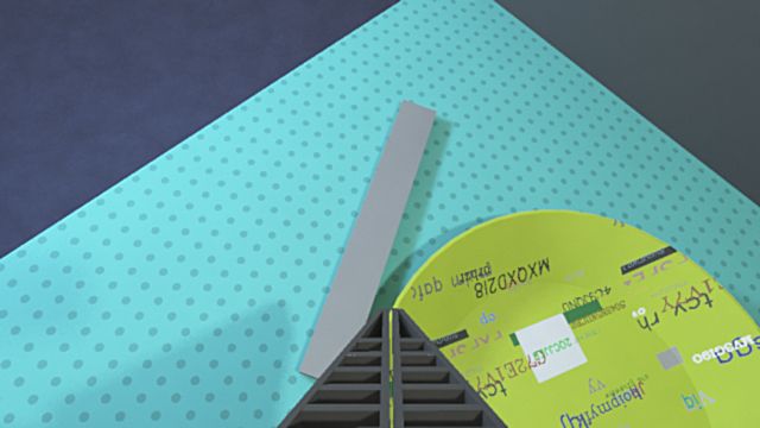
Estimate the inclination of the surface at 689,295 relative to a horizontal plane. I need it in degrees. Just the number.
37
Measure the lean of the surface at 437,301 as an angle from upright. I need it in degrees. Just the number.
53
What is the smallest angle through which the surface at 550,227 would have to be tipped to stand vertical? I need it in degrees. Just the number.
52
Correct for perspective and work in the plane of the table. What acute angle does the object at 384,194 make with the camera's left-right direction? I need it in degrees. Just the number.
72
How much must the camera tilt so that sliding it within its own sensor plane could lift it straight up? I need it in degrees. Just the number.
63
